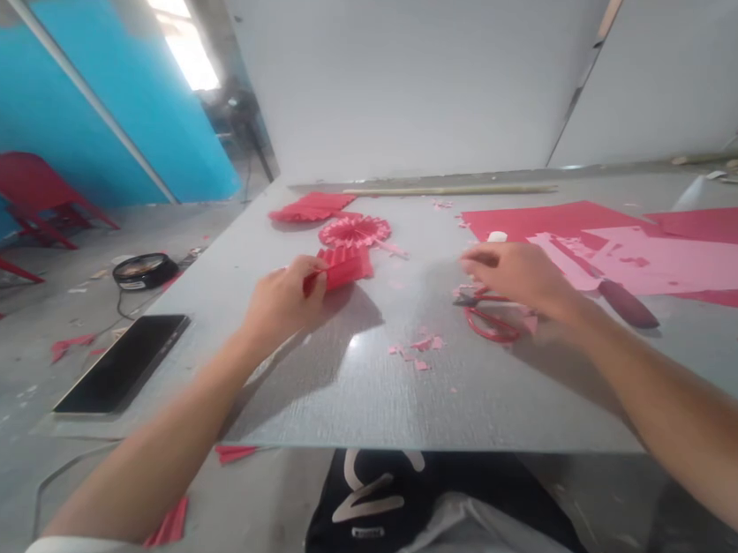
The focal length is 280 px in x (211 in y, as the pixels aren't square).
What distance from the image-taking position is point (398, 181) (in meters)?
0.86

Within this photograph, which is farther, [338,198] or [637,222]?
[338,198]

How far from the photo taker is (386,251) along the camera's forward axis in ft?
1.74

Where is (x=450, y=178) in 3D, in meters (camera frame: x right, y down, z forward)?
(0.246, -0.398, 0.847)

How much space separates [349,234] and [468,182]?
456 mm

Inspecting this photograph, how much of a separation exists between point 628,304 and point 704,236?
0.35 metres

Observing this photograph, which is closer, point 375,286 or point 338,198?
point 375,286

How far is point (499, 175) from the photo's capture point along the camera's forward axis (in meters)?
0.83

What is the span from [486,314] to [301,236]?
1.362ft

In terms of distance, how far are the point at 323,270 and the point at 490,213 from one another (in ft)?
1.59

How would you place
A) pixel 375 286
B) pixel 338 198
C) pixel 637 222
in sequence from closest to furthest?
pixel 375 286 < pixel 637 222 < pixel 338 198

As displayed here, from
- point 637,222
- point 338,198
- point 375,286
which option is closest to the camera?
point 375,286

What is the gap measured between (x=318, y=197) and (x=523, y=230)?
534mm

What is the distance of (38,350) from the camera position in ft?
4.94

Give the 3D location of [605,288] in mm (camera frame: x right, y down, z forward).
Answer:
(327, 22, 396)

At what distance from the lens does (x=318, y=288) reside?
1.087 feet

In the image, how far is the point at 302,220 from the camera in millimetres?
650

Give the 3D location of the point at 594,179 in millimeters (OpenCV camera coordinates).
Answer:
(605, -349, 754)

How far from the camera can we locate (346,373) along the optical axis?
32.9 centimetres

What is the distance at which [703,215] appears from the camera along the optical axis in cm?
58.3

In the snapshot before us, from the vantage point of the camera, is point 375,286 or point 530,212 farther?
point 530,212

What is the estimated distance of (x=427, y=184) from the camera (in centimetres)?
81.4

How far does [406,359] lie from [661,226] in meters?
0.62
